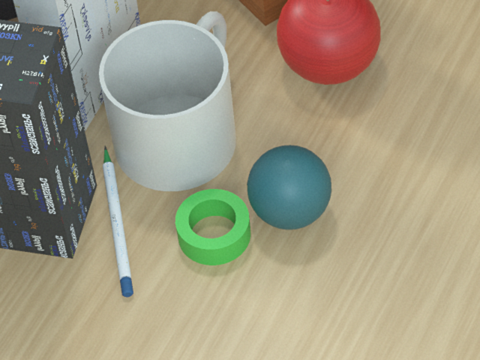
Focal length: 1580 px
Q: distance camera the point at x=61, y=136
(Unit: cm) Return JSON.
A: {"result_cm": 100.6}
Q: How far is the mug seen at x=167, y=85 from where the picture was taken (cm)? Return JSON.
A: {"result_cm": 113.7}
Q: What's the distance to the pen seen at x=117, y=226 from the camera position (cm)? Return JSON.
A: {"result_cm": 107.4}
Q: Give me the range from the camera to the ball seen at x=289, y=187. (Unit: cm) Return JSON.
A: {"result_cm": 103.1}
